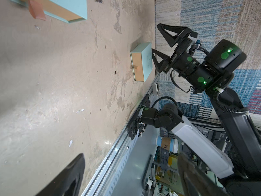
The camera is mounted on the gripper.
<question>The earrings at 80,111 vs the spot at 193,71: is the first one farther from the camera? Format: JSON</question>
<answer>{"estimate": false}</answer>
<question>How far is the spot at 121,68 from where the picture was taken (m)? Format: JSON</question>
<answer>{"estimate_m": 0.284}</answer>
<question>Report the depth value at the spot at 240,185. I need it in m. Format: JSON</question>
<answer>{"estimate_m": 0.298}</answer>
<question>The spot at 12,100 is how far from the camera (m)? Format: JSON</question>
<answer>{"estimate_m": 0.106}</answer>
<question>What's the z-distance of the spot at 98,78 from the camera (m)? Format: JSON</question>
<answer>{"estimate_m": 0.213}</answer>
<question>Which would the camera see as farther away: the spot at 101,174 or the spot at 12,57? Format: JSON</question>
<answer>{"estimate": "spot at 101,174"}</answer>
